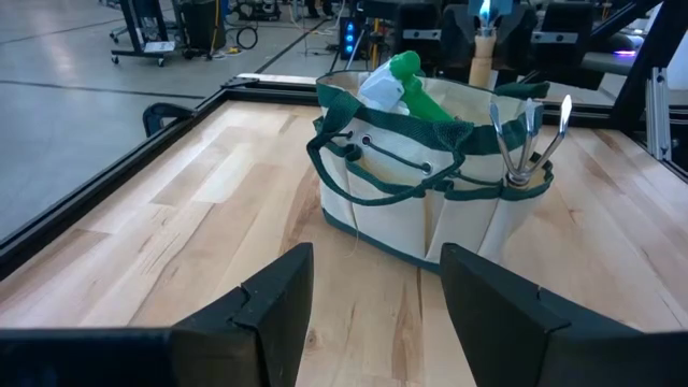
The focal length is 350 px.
gripper advance to level with the bag seen at (419, 194) (inches): 5.8
sideways alignment to the bag seen at (419, 194) (inches; positive means left): -1.7
